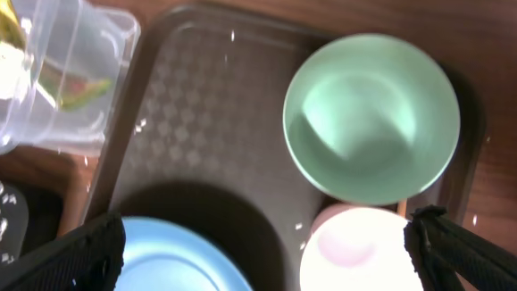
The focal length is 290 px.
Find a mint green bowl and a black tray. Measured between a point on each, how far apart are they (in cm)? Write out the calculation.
Mint green bowl: pixel (371, 112), depth ≈ 24.9 cm
Black tray: pixel (198, 170), depth ≈ 26.4 cm
Offset in the image plane ≈ 16.1 cm
Depth offset = 26.4 - 24.9 = 1.5 cm
Distance = sqrt(offset in the image plane^2 + depth offset^2) = sqrt(16.1^2 + 1.5^2) = 16.2 cm
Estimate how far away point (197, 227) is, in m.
0.259
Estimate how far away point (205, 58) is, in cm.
27.4
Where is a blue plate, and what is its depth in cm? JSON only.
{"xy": [175, 262], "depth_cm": 25.7}
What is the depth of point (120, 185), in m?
0.271
